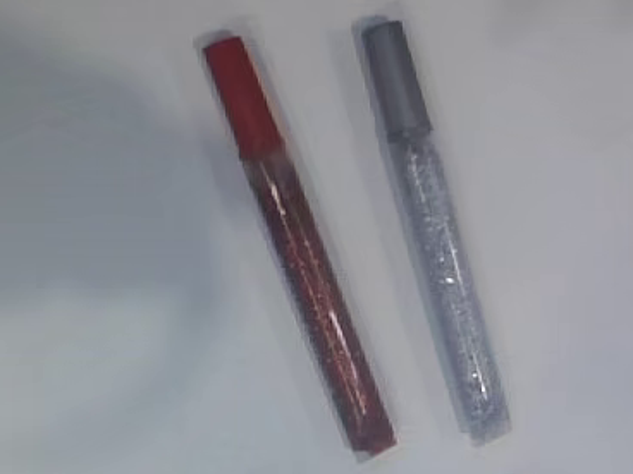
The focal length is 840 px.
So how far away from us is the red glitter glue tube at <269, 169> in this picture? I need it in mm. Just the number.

243

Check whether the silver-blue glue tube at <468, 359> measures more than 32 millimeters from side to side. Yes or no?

no

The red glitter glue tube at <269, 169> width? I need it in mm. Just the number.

13

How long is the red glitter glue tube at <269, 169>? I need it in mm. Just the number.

129

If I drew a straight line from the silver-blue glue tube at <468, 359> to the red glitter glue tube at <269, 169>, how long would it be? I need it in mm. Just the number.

83

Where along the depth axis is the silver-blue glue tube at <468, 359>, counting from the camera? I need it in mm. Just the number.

260

